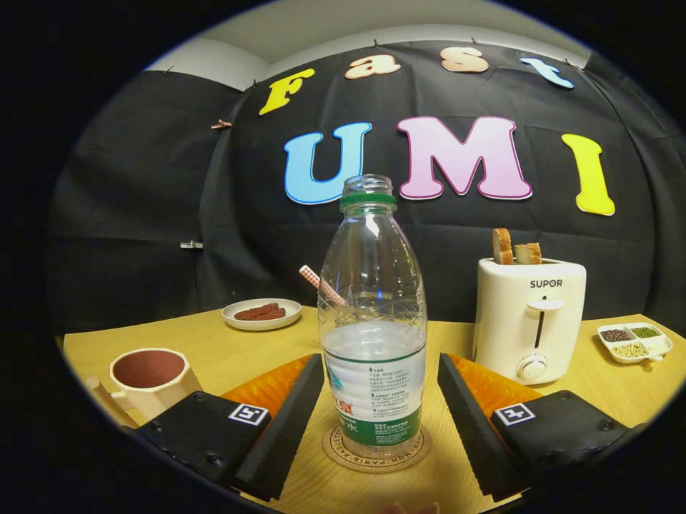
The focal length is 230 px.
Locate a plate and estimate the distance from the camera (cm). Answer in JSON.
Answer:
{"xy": [262, 313], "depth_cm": 55.5}

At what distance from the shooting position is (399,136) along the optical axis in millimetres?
577

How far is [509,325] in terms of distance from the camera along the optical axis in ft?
0.58

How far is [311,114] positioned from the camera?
734mm

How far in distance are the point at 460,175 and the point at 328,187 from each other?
1.257 feet

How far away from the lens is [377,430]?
0.333 ft

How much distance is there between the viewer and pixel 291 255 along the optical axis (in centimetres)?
77.0

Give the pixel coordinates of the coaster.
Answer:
[376,464]

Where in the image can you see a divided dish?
(633, 343)

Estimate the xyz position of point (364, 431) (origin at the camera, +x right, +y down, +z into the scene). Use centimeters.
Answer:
(0.7, 12.2, 10.4)

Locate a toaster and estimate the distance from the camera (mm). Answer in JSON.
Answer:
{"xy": [529, 318], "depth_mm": 162}

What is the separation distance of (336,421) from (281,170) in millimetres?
844

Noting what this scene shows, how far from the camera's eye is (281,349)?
377 mm

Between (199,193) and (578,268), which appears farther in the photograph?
(199,193)

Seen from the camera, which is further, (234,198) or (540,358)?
(234,198)

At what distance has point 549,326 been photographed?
150mm

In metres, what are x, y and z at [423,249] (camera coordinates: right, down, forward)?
(0.197, -0.022, 0.553)

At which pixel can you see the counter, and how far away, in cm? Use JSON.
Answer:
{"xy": [241, 350], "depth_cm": 36.9}

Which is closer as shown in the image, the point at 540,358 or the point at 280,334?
the point at 540,358

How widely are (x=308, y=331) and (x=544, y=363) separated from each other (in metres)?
0.42

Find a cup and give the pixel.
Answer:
(151, 380)

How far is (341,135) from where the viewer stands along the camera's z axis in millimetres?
665

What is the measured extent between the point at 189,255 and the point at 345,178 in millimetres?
834
